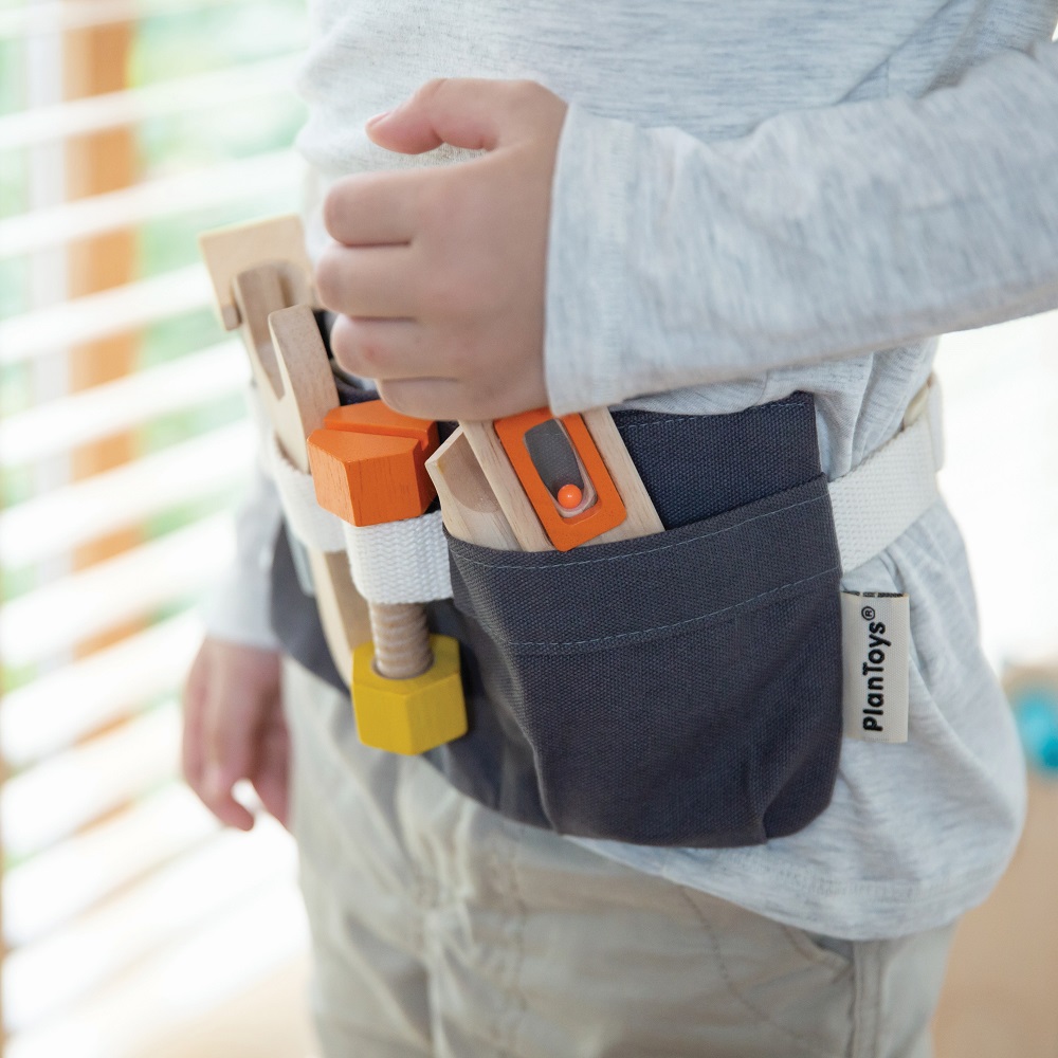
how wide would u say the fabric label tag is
Roughly 20 millimeters
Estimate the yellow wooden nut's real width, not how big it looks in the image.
Roughly 38 millimeters
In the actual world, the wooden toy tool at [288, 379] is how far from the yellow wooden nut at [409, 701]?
Roughly 117 millimeters
